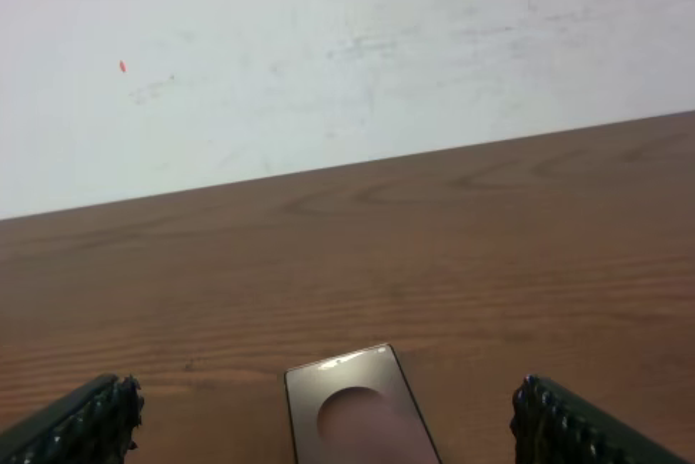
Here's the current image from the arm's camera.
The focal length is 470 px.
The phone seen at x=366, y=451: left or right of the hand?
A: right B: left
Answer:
A: right
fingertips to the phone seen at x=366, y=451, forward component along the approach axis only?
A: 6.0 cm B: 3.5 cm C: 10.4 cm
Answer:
C: 10.4 cm
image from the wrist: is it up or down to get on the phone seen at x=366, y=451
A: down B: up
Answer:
A: down
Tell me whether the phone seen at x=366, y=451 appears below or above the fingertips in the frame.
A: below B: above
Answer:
A: below
